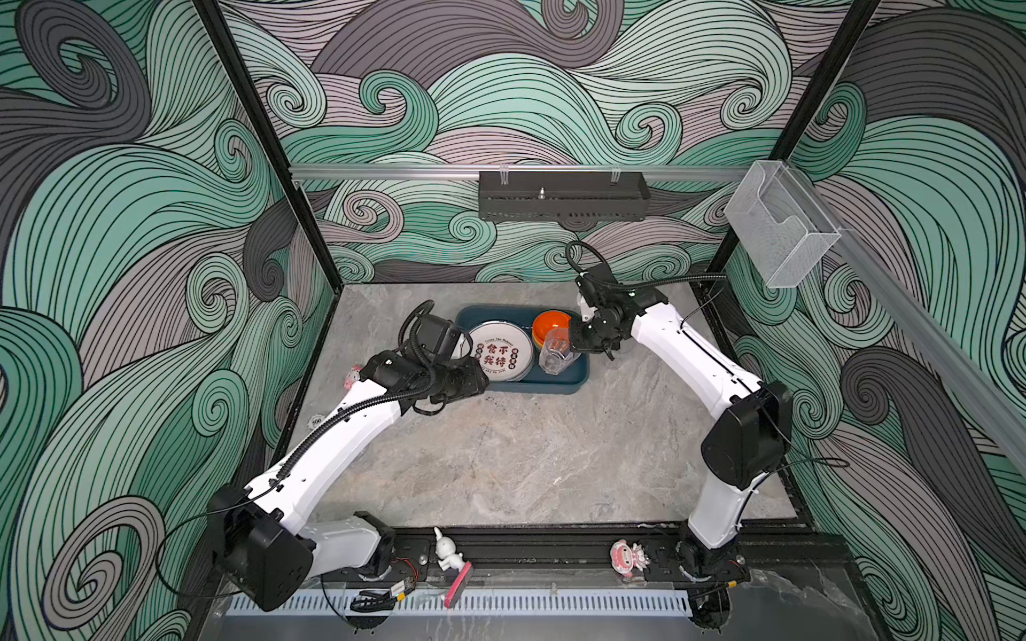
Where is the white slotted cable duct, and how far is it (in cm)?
(317, 603), 70.7 cm
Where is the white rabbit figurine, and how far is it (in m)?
(448, 557), 0.722 m
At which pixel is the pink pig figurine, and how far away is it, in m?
(626, 557), 0.722 m
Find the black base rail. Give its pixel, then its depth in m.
(491, 557), 0.760 m
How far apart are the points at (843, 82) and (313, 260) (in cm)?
135.1
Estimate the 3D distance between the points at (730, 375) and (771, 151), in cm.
75.5
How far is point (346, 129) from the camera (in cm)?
91.7
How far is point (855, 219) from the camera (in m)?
0.762
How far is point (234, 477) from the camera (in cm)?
81.0
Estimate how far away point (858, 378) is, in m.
0.757
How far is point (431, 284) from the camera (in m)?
1.279
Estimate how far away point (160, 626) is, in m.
0.631
